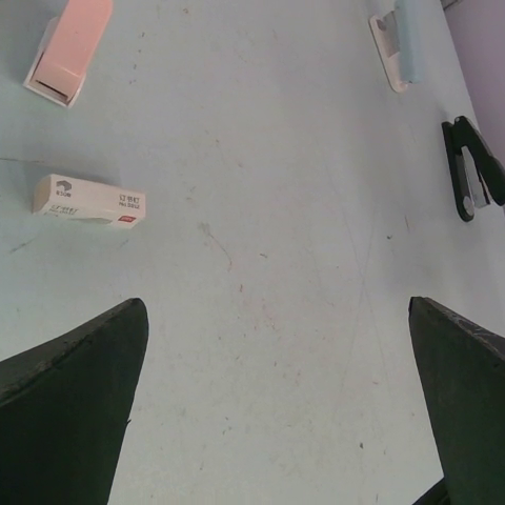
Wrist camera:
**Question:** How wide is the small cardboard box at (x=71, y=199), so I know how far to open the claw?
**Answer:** ~22 millimetres

